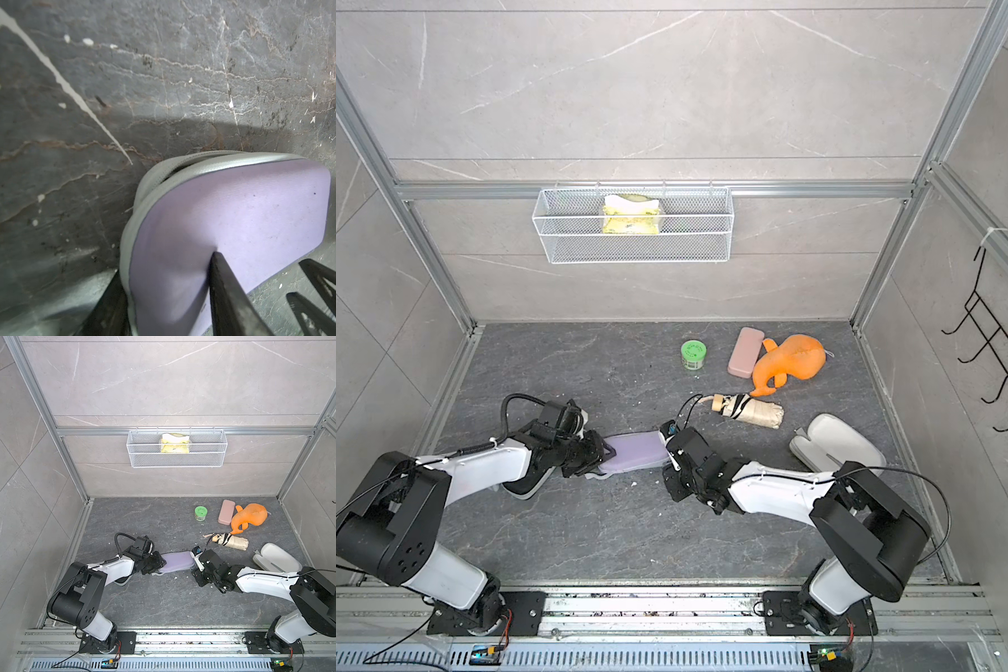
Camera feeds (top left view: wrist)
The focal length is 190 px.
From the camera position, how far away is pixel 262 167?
94mm

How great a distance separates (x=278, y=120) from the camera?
160 millimetres

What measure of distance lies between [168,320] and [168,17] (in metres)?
0.126

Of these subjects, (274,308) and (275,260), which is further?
(274,308)

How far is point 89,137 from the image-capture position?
8.1 centimetres

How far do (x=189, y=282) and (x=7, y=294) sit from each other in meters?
0.073

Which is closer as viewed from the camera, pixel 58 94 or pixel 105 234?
pixel 58 94

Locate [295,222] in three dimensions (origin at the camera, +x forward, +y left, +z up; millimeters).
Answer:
(127, -87, -34)

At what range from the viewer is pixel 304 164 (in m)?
0.121

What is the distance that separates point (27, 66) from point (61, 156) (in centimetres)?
3.1

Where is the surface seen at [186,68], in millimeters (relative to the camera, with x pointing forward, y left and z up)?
(99, -10, 50)

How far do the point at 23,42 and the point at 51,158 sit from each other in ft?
0.125

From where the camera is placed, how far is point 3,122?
0.065 meters

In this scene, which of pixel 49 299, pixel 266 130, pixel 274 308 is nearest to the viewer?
pixel 49 299

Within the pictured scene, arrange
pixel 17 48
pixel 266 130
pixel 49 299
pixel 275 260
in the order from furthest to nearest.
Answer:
pixel 266 130
pixel 275 260
pixel 49 299
pixel 17 48

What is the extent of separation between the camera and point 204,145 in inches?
4.66

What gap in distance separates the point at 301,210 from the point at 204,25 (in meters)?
0.126

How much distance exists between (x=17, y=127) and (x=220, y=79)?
4.09 inches

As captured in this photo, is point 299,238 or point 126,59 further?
point 299,238

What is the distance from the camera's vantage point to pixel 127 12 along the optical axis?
77 mm

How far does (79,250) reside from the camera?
90 mm

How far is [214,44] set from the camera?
0.105 m

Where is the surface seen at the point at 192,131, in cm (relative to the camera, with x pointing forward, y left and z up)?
(11.0, -1.5, 2.1)
